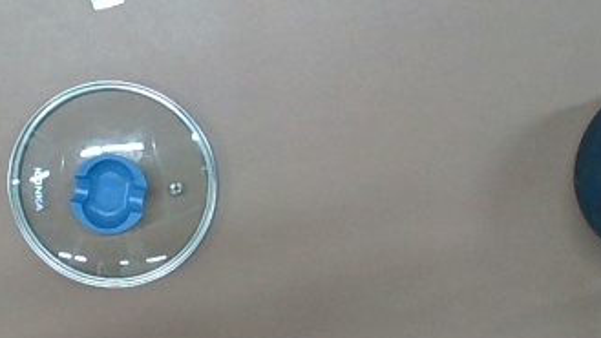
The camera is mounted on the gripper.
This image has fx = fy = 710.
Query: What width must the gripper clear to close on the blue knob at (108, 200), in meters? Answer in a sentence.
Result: The physical width of the blue knob at (108, 200) comes out to 0.053 meters.
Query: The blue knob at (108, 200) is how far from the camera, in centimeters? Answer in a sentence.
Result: From the lens, the blue knob at (108, 200) is about 53.4 centimeters away.
